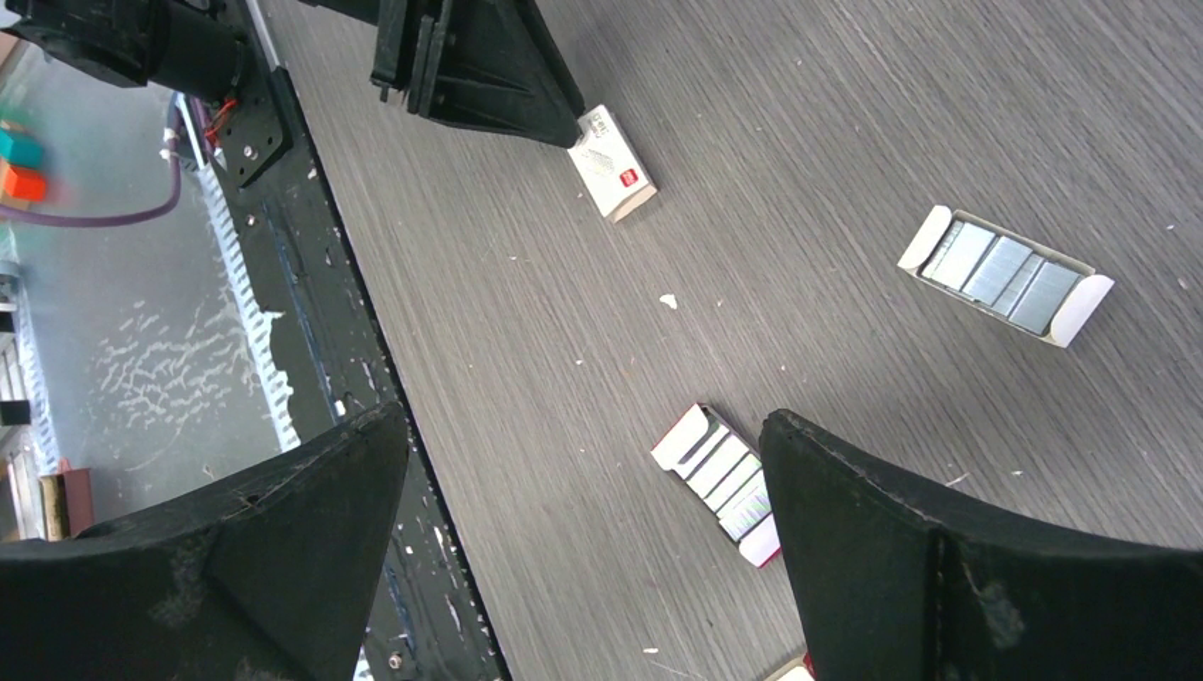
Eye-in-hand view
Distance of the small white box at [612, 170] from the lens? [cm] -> 32.5 centimetres
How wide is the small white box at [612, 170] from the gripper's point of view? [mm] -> 30 millimetres
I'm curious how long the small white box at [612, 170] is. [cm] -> 5.9 centimetres
